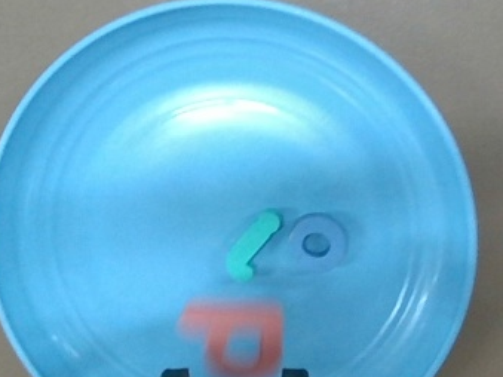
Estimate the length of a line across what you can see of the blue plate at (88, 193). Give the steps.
Real span ~ 19.6 cm
Opposite edges: (2, 139), (460, 327)
Span in the image = sqrt((460 - 2)**2 + (327 - 139)**2) = 495 px
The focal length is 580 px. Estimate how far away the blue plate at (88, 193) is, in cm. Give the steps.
Distance = focal length * real span / span in the image = 580 * 19.6 / 495 = 23.0 cm
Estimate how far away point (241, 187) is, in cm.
24.2
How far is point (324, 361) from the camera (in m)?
0.250
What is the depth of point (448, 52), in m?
0.237
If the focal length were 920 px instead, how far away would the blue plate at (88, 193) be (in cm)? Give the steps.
Distance = focal length * real span / span in the image = 920 * 19.6 / 495 = 36.4 cm
